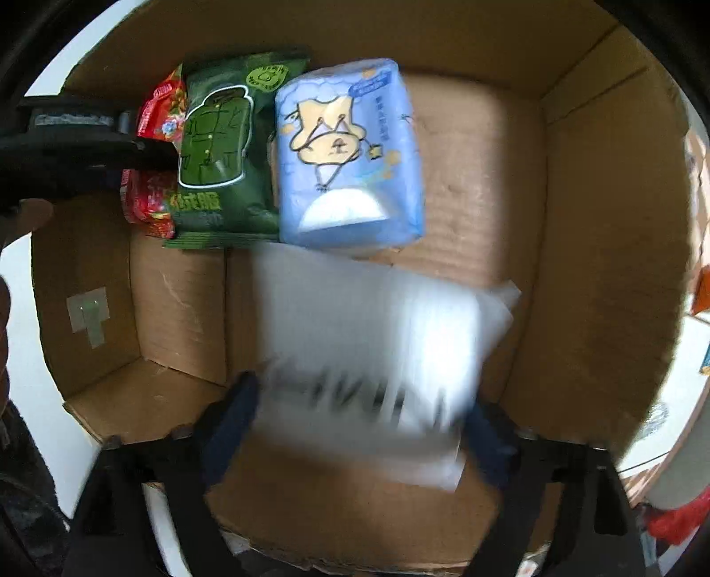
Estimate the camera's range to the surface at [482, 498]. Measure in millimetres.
roughly 120 mm
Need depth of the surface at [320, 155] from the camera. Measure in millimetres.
roughly 117 mm
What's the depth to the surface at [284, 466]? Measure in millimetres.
roughly 144 mm
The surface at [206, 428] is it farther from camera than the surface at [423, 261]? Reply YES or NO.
NO
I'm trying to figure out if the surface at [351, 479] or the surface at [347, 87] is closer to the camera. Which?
the surface at [347, 87]
